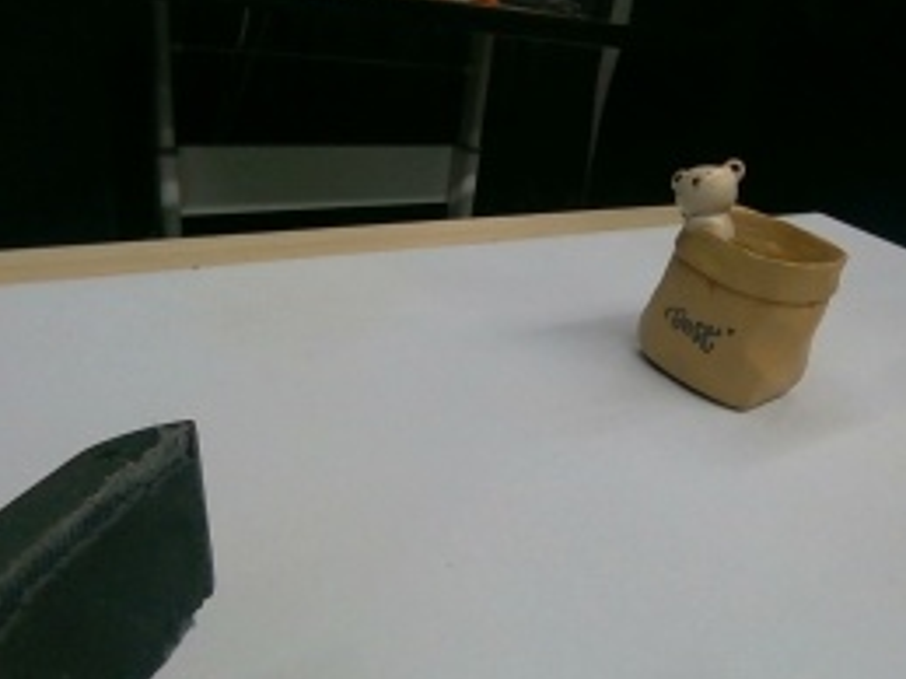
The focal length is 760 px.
Q: Is the small tan pouch narrow enough to be grasped by fingers that can open only to 160 mm?
A. Yes
B. No
A: A
Q: Horizontal centring check: should the small tan pouch move left or right, with the camera held still?
A. left
B. right
A: A
